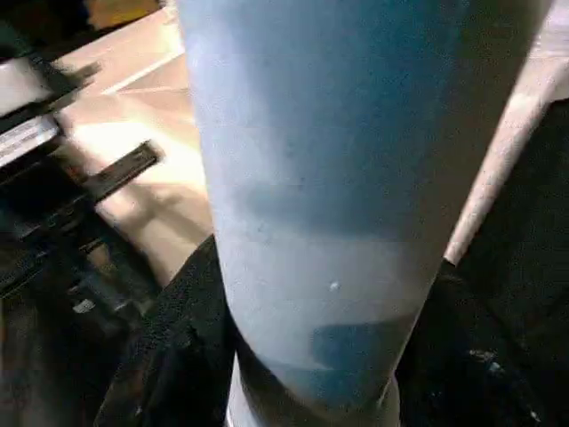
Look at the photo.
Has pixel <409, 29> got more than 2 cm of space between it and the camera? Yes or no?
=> yes
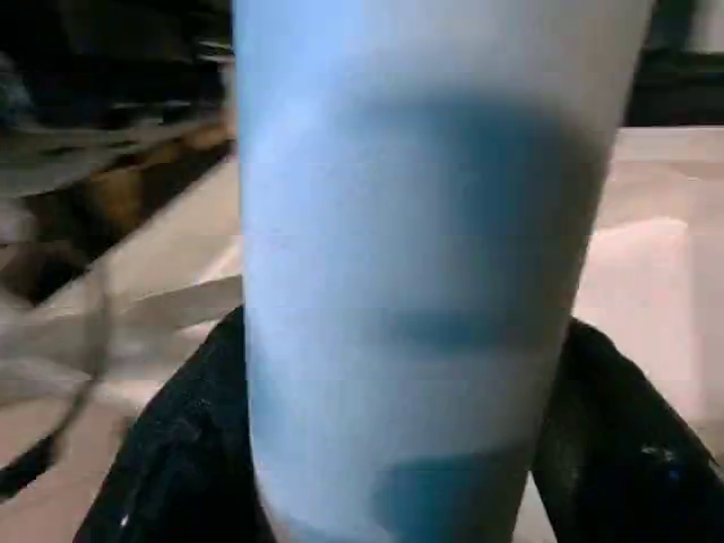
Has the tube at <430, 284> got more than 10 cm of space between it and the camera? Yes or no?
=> no
